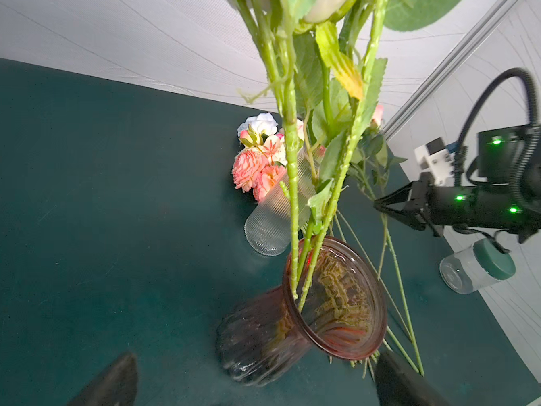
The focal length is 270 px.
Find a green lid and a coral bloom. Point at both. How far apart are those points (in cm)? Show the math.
Green lid: at (498, 263), depth: about 53.9 cm
Coral bloom: at (264, 182), depth: about 46.4 cm
Gap across the image: about 49.0 cm
Depth gap = 53.9 - 46.4 = 7.5 cm
Straight-line distance = sqrt(gap across the image^2 + depth gap^2) = sqrt(49.0^2 + 7.5^2) = 49.6 cm
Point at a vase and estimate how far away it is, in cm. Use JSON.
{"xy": [266, 334], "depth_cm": 26.9}
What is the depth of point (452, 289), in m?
0.608
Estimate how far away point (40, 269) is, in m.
0.334
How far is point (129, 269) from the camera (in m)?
0.374
